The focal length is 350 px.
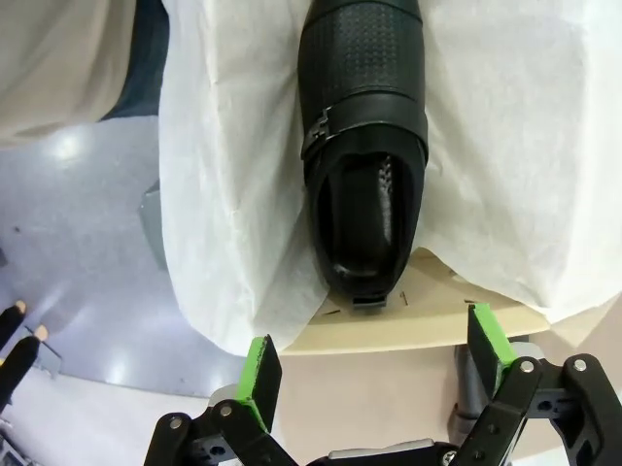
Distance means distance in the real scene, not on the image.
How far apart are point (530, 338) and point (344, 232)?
0.31 m

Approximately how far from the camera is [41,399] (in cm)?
205.2

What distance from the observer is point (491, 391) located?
99 millimetres

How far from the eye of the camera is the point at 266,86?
191 millimetres

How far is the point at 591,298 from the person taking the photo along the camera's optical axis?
0.21m

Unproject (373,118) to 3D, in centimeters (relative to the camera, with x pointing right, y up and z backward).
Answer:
(3.2, 6.4, -17.8)

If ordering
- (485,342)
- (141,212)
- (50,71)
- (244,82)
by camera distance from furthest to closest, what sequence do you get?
(141,212) → (50,71) → (244,82) → (485,342)

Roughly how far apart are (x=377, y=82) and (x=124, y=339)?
1888 millimetres

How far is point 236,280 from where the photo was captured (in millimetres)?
209

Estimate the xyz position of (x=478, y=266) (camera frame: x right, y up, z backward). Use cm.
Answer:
(11.7, -2.0, -23.1)

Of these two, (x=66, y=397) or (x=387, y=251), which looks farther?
(x=66, y=397)

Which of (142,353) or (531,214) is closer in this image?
(531,214)

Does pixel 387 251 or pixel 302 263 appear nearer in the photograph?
pixel 387 251

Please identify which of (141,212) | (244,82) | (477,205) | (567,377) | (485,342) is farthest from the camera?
(141,212)

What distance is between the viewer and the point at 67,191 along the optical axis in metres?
1.30

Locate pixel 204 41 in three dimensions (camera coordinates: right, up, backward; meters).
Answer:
(-0.054, 0.099, -0.152)

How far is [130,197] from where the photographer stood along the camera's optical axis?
1294 millimetres

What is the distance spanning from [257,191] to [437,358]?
30.0cm

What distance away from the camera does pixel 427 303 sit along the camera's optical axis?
0.823 ft

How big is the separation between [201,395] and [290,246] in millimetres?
1853

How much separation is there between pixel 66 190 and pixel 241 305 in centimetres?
153.2

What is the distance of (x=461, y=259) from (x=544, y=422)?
45.7 centimetres

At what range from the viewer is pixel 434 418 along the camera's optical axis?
0.43 metres
